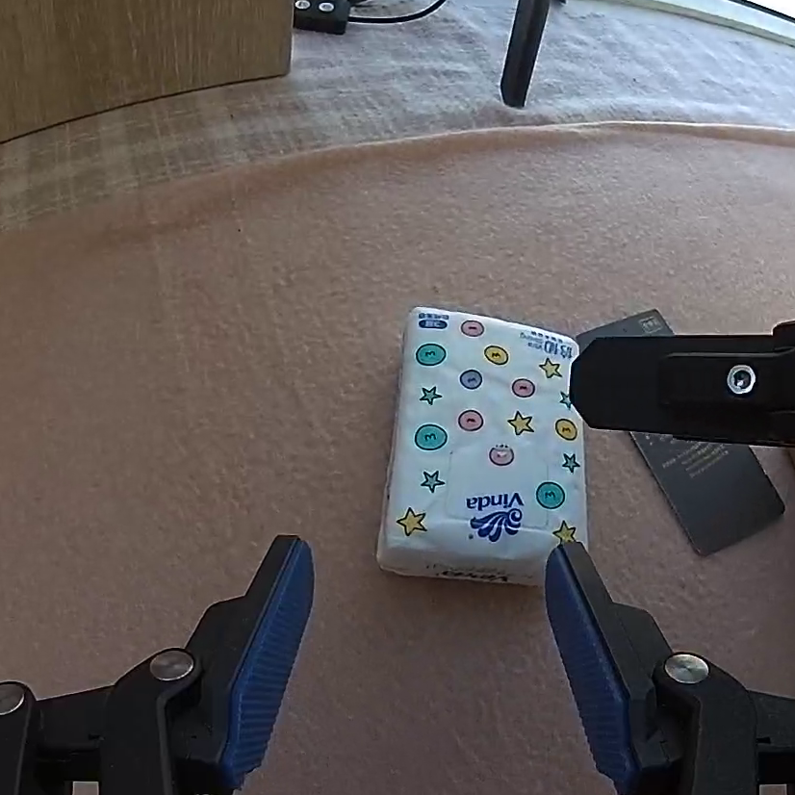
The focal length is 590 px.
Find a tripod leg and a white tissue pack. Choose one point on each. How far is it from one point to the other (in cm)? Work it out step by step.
Tripod leg: pixel (533, 29), depth: about 26.7 cm
White tissue pack: pixel (485, 443), depth: about 15.6 cm
Offset across the image: about 21.0 cm
Depth offset = 26.7 - 15.6 = 11.1 cm
Total distance = sqrt(offset across the image^2 + depth offset^2) = sqrt(21.0^2 + 11.1^2) = 23.8 cm
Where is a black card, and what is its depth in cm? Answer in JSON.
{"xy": [716, 500], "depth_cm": 19.7}
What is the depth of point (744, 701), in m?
0.068
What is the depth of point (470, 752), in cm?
14.3
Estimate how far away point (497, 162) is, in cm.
25.7
